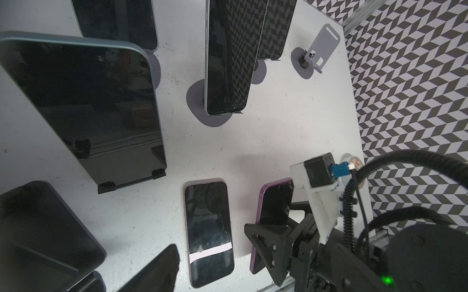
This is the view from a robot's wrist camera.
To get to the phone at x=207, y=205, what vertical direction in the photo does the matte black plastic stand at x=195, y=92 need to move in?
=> down
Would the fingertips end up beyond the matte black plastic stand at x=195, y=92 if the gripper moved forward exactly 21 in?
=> yes
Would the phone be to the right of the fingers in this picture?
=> no
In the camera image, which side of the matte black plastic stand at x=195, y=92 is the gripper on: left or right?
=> right
